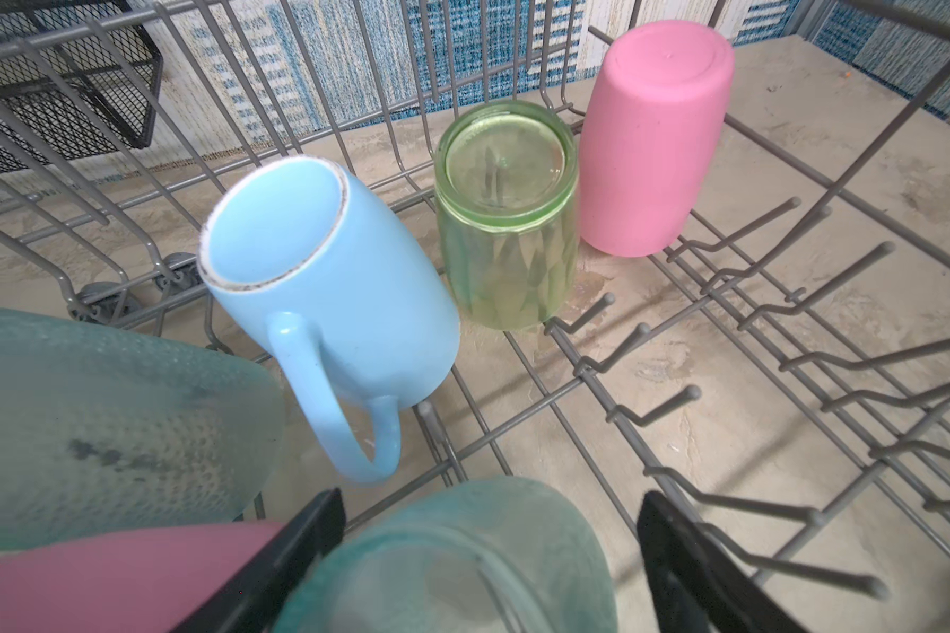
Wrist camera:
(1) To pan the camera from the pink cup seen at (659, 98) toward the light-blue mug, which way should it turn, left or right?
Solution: left
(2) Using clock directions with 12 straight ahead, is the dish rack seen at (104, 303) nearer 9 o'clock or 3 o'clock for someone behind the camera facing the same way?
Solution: 9 o'clock
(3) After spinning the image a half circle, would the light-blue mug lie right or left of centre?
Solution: right
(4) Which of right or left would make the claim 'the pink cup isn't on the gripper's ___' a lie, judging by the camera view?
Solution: right
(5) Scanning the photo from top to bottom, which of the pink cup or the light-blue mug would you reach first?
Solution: the pink cup
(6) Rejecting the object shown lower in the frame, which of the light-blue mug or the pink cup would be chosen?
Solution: the pink cup
